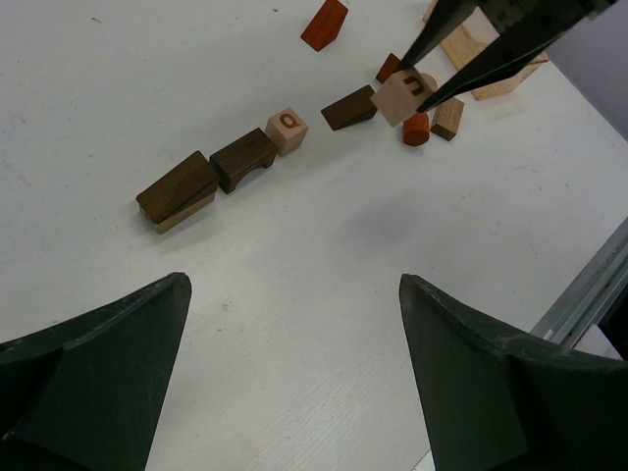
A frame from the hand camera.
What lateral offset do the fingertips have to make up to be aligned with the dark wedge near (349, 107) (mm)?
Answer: 52 mm to the right
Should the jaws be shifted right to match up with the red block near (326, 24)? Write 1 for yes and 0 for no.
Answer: 1
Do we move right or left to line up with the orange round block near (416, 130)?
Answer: right
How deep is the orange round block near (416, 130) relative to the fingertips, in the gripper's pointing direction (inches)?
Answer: 11.5 in
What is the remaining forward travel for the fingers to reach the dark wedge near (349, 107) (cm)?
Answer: 31.0 cm
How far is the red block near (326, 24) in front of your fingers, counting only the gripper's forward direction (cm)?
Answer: 41.3 cm
